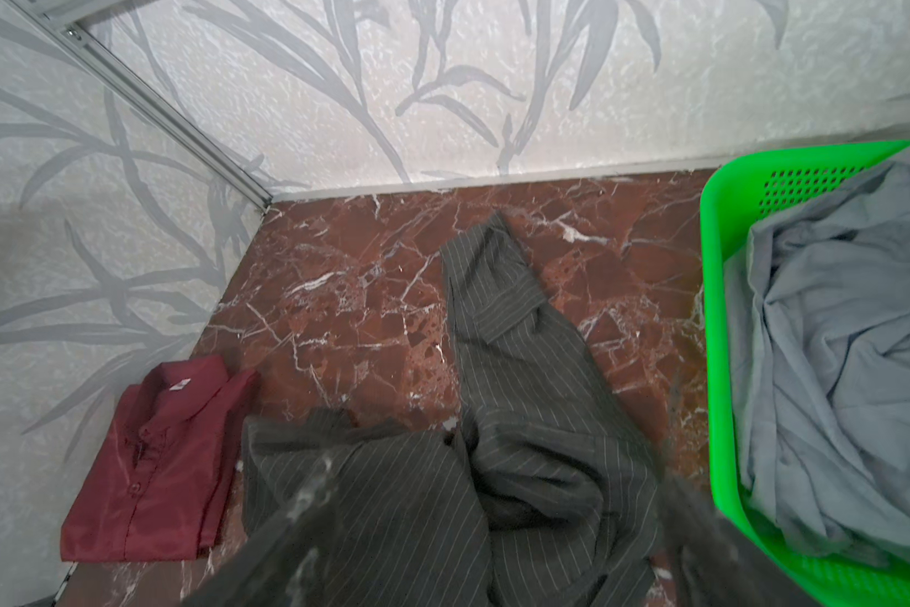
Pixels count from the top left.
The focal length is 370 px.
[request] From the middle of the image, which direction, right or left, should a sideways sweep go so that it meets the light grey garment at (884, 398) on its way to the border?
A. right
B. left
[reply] A
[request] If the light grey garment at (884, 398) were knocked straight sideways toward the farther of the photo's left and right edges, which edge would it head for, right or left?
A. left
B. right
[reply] A
